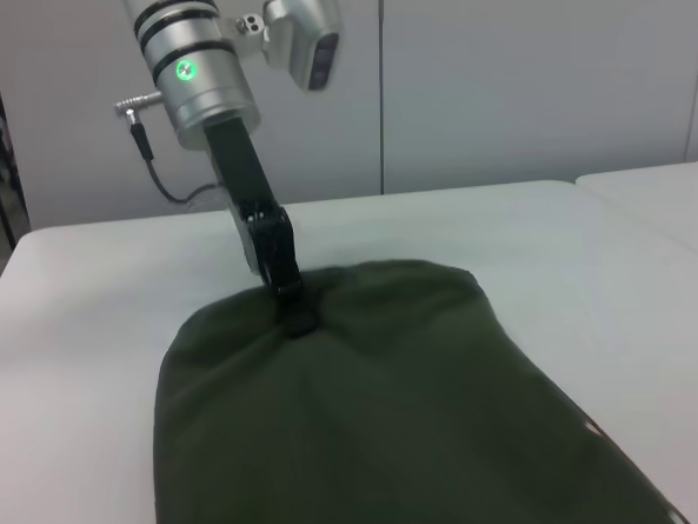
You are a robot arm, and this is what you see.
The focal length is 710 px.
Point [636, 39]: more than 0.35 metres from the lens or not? yes
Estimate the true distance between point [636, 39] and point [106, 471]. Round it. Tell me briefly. 0.73 metres
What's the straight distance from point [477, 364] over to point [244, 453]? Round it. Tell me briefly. 0.15 metres
